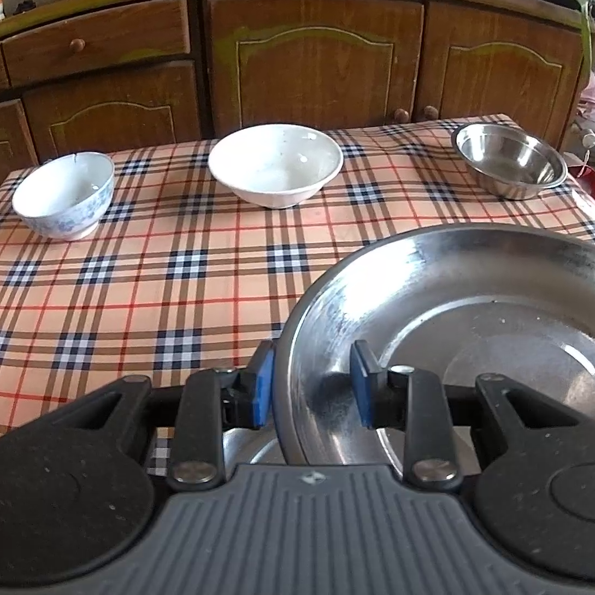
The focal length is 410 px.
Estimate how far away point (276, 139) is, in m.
0.512
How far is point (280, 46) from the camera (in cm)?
63.4
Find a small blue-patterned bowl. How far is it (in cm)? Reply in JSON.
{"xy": [64, 196], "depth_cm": 43.9}
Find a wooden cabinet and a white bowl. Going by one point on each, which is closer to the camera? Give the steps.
Wooden cabinet: at (318, 59), depth ≈ 65.6 cm
White bowl: at (275, 164), depth ≈ 51.3 cm
Comparison: 51.3 < 65.6
Answer: white bowl
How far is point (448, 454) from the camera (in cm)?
6.5
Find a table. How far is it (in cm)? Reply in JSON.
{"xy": [126, 299], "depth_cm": 36.4}
